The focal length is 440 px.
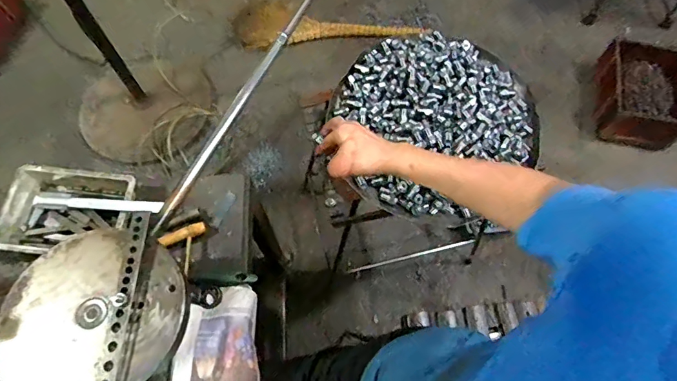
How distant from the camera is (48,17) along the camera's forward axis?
1.79 metres

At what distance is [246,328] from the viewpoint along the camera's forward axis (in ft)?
1.98

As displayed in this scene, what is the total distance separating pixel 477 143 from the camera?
72.2cm

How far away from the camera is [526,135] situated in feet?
2.58

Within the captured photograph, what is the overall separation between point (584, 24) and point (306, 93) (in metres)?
1.25

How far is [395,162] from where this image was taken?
21.55 inches

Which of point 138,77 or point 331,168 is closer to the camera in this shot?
point 331,168

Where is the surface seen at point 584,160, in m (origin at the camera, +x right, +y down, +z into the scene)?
(0.929, -0.113, 1.608)

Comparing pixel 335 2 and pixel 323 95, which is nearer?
pixel 323 95

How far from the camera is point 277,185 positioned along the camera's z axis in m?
1.49

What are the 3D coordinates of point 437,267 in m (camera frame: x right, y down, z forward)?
(0.313, 0.242, 1.377)

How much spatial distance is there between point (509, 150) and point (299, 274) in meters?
0.79

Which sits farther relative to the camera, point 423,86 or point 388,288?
point 388,288

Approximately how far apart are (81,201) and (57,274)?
0.18 metres

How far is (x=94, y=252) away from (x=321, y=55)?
1376mm

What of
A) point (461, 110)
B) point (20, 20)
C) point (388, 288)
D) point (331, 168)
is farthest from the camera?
point (20, 20)

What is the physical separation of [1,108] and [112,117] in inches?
15.54

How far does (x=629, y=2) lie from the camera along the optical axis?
1787 mm

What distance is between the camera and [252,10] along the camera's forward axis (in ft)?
5.90

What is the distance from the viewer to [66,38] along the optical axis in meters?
1.69

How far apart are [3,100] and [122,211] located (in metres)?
1.36

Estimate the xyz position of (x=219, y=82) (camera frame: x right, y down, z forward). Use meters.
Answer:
(-0.456, -0.414, 1.677)

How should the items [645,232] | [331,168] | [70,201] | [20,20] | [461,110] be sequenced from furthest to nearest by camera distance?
[20,20] → [461,110] → [70,201] → [331,168] → [645,232]
